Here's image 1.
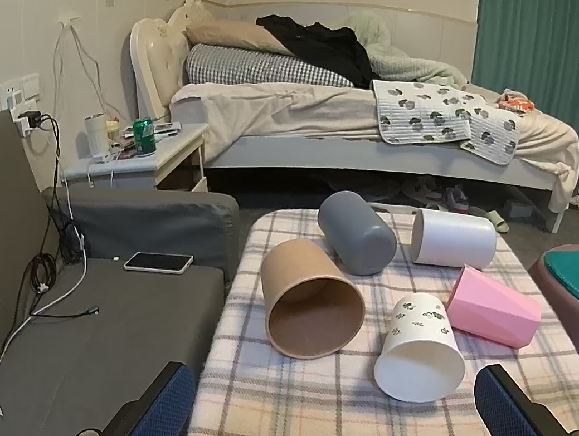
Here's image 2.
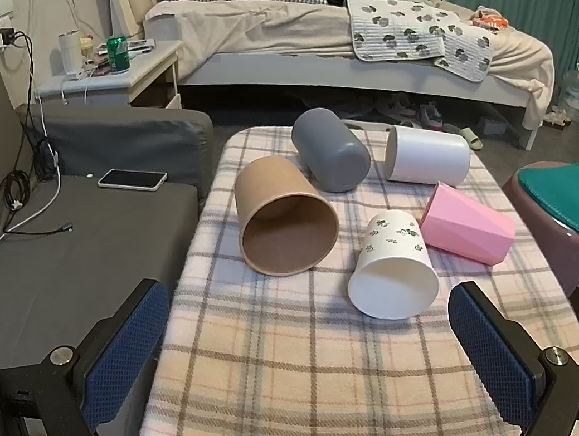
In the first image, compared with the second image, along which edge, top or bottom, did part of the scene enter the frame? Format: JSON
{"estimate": "top"}

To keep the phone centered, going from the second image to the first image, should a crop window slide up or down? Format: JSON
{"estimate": "down"}

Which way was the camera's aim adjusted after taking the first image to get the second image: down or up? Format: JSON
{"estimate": "down"}

